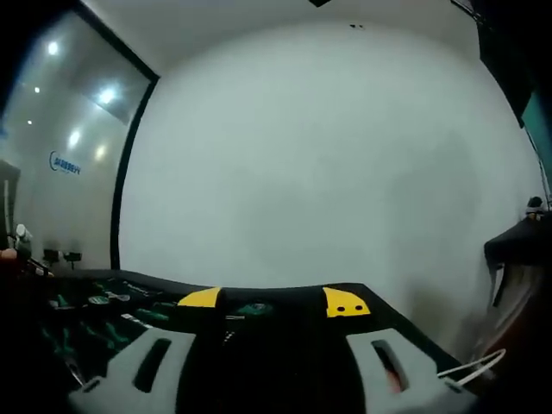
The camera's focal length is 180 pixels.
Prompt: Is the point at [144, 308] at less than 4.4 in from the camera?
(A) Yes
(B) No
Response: B

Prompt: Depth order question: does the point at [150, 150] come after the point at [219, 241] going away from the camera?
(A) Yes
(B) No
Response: A

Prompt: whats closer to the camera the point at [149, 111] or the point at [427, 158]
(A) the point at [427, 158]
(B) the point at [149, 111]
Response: A

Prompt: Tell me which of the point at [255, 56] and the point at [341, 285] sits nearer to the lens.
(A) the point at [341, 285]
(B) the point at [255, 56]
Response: A

